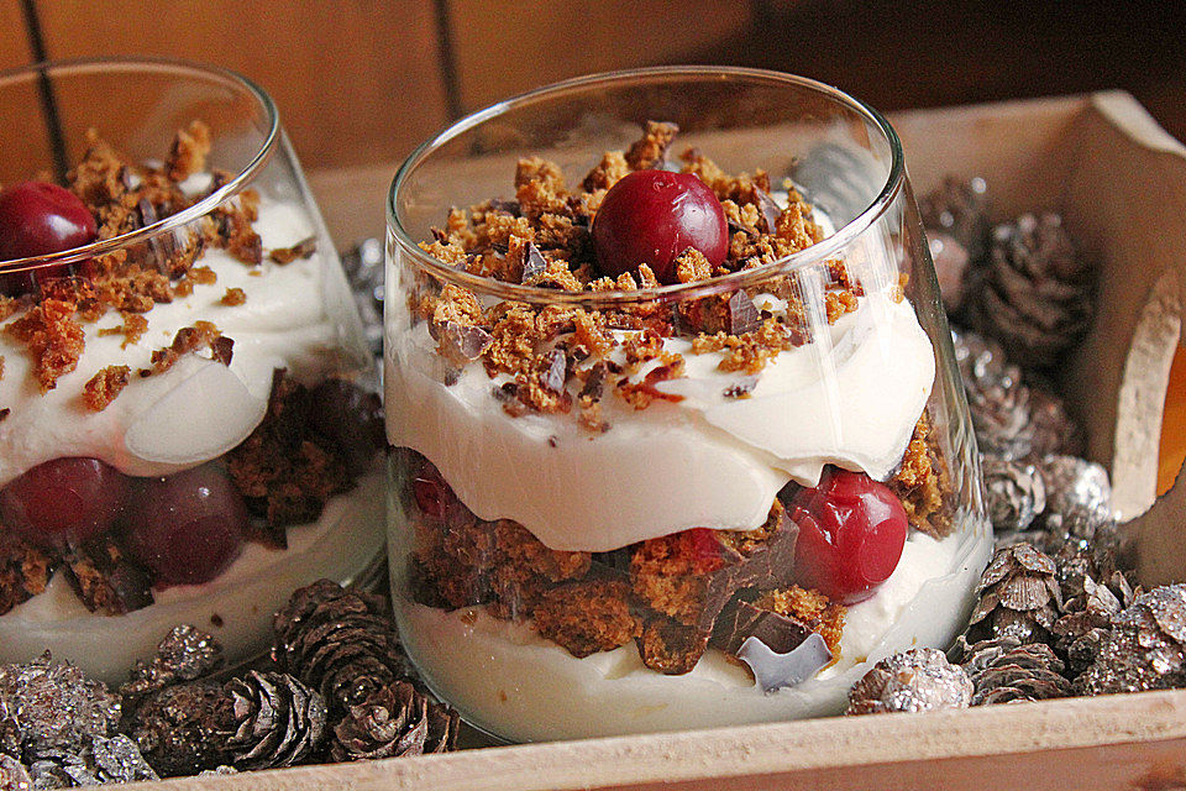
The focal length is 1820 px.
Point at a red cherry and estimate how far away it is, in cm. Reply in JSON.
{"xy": [657, 224], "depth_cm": 27.3}
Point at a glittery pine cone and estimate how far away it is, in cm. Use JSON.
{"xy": [1033, 291], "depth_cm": 37.5}
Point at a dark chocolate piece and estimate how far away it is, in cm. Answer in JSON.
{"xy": [712, 569], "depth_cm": 25.6}
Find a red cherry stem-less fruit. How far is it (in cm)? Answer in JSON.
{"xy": [848, 535], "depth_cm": 25.9}
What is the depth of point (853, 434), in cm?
25.7
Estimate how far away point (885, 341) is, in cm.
26.4
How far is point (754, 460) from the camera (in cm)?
25.2
